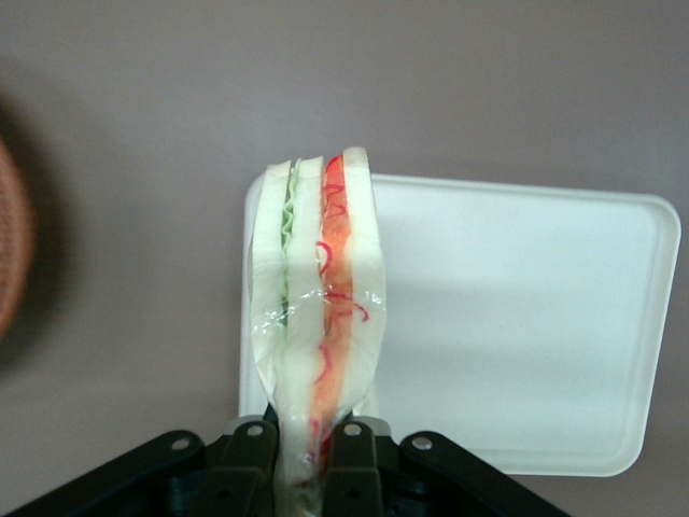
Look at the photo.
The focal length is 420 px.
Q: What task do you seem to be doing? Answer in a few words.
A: Moving a wrapped sandwich
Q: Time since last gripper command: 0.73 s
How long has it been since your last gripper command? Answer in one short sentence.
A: It has been 0.73 s since my last gripper command.
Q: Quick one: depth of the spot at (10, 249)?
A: From the viewpoint of this photo, the spot at (10, 249) is 29.4 cm away.
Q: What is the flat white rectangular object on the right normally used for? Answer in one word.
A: Serving
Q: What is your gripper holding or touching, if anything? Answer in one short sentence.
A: My gripper is holding a sandwich in clear plastic wrap.
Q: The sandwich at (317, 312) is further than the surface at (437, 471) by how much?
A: The additional distance from the camera to the sandwich at (317, 312), beyond the surface at (437, 471), is 4.4 cm.
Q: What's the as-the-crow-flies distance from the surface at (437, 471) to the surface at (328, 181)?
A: In the real scene, the surface at (437, 471) and the surface at (328, 181) are separated by 12.4 cm, point to point.
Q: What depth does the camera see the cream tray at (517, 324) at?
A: The scene depth at the cream tray at (517, 324) is 37.8 cm.
